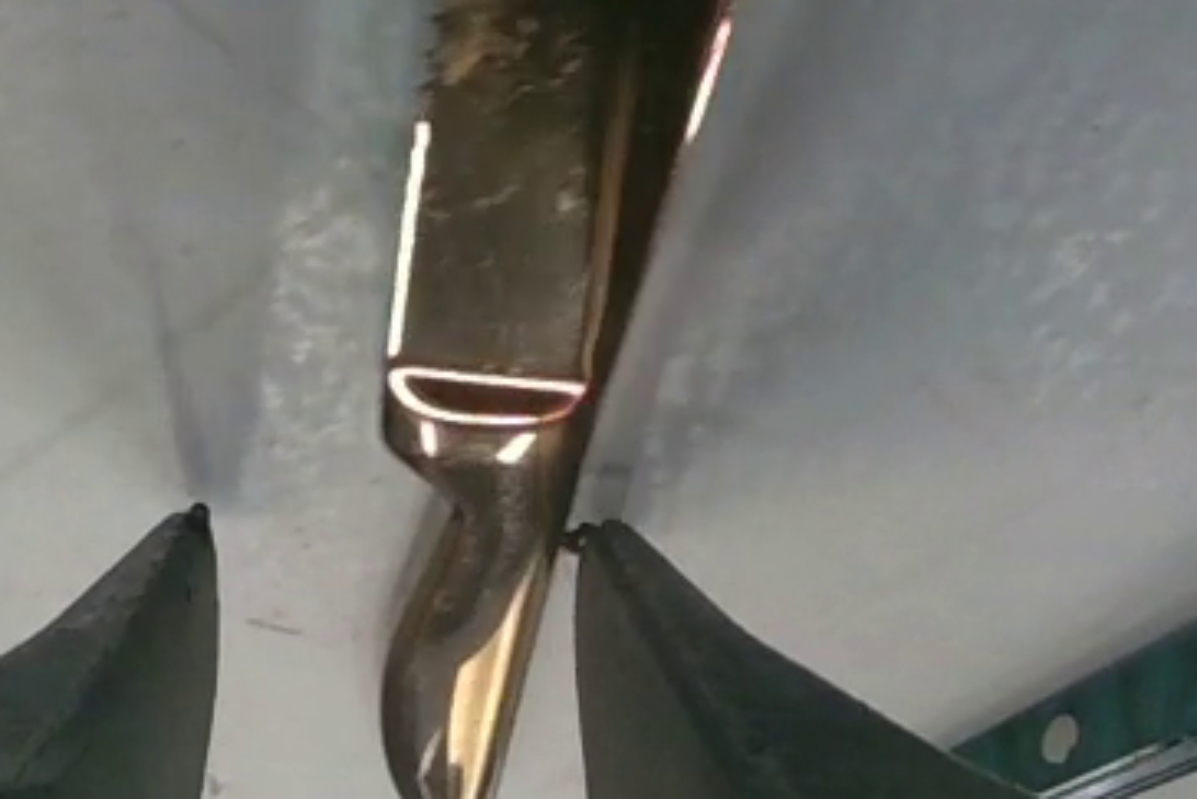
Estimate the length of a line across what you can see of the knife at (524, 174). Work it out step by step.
Physical span ~ 1.9 cm
Edge pixels: (414, 142), (657, 214)
Span in pixels = sqrt((657 - 414)**2 + (214 - 142)**2) = 253 px
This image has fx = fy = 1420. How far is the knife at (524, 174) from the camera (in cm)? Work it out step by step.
Distance = focal length * physical span / span in pixels = 1420 * 1.9 / 253 = 10.7 cm
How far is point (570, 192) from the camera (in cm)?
10.8
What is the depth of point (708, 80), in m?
0.100
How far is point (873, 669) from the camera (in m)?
0.174
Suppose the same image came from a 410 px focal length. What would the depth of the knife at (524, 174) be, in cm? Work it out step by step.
Distance = focal length * physical span / span in pixels = 410 * 1.9 / 253 = 3.1 cm
